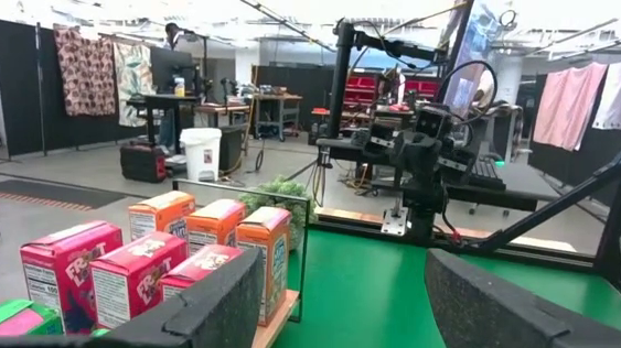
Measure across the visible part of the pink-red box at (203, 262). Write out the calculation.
Real span ≈ 6.6 cm
Edge pixels: (161, 290), (227, 247)
Span in the image = √((227 − 161)² + (290 − 247)²) = 79 px
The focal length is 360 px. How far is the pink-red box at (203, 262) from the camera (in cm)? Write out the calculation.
Depth = focal length × real span ÷ span in the image = 360 × 6.6 ÷ 79 = 30.1 cm
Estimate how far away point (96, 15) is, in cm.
507.8
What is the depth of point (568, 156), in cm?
497.3
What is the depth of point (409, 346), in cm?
46.3
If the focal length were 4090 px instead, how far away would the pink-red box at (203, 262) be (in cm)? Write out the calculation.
Depth = focal length × real span ÷ span in the image = 4090 × 6.6 ÷ 79 = 341.7 cm
